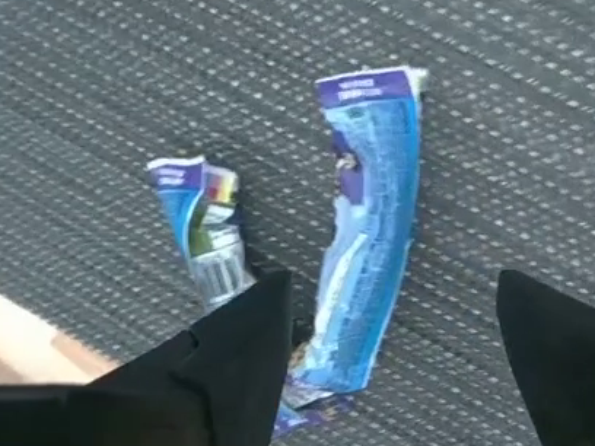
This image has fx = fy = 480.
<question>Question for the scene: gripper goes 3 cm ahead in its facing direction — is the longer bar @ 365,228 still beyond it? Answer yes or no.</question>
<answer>yes</answer>
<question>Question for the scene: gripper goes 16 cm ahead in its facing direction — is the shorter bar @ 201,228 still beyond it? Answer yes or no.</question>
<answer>no</answer>
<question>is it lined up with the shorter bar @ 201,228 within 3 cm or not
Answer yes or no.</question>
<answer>no</answer>
